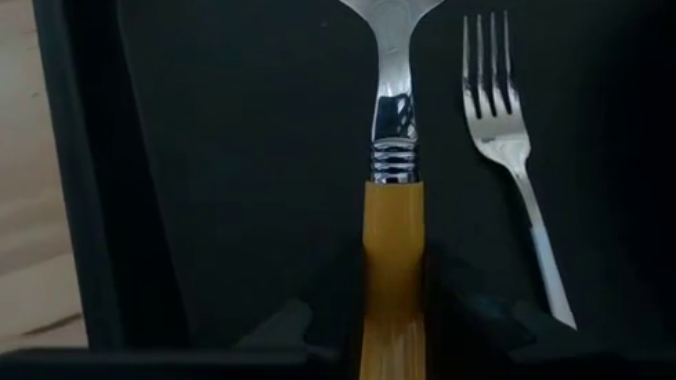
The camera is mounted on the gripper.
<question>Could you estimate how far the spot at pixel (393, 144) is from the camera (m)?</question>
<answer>0.11</answer>
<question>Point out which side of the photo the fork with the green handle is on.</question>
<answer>Right side, but its handle is white.</answer>
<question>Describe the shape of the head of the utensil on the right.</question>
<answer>Four long, thin prongs</answer>
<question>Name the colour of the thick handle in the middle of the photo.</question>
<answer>Yellow-orange</answer>
